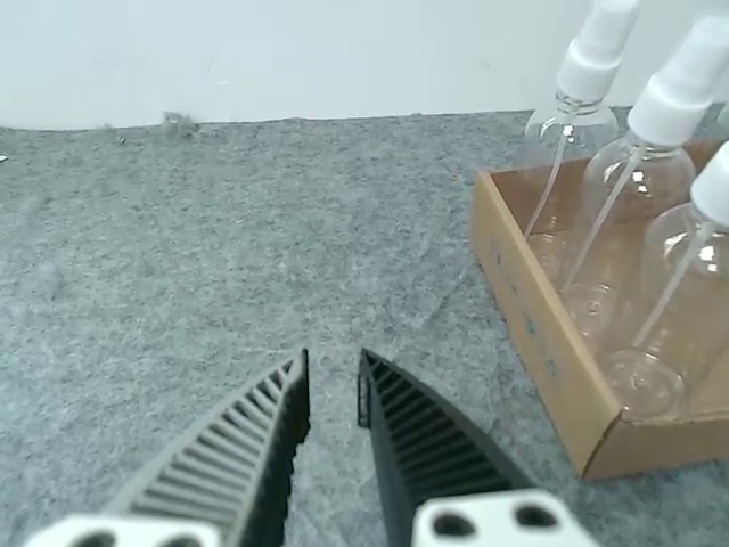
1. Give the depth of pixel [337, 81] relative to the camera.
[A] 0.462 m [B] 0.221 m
A
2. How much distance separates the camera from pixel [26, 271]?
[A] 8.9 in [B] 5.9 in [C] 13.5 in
C
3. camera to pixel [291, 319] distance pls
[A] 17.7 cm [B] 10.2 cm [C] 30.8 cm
C
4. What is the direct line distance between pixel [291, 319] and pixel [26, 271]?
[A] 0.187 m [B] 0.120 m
A
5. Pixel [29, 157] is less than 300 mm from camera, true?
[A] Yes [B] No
B
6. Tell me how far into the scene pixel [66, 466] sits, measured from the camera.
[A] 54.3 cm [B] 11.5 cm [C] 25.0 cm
C
